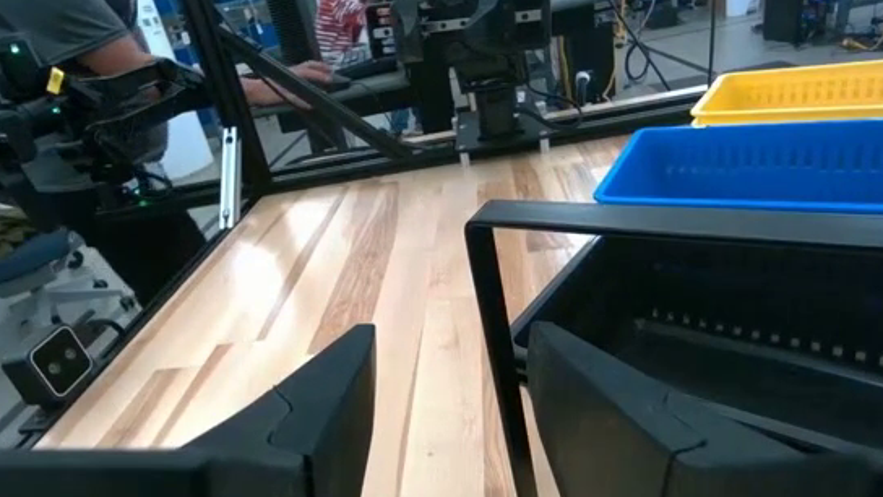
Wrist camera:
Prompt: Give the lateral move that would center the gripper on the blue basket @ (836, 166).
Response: About 9.0 inches to the right, I think.

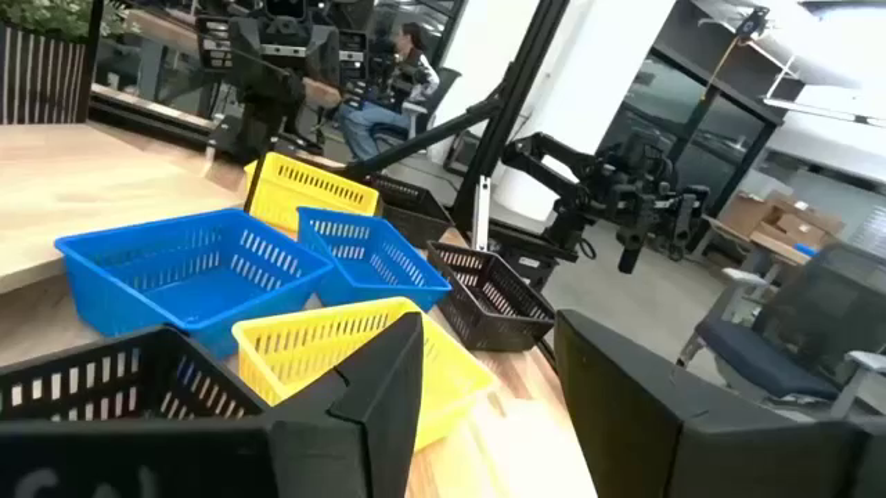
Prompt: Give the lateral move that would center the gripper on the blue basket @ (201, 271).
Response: About 9.0 inches to the left, I think.

